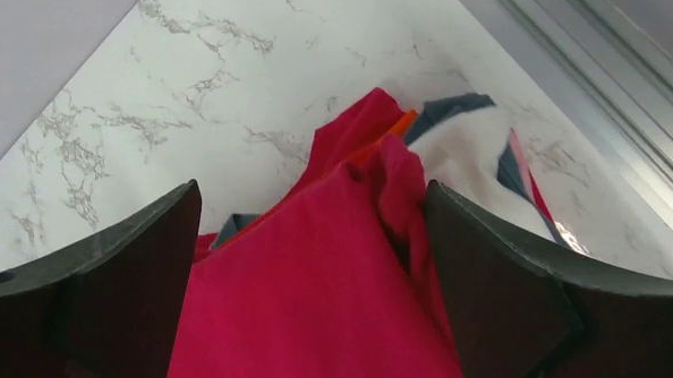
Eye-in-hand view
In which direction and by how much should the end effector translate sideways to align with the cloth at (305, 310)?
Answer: left by 3 millimeters
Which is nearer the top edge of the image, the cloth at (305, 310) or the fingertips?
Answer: the fingertips
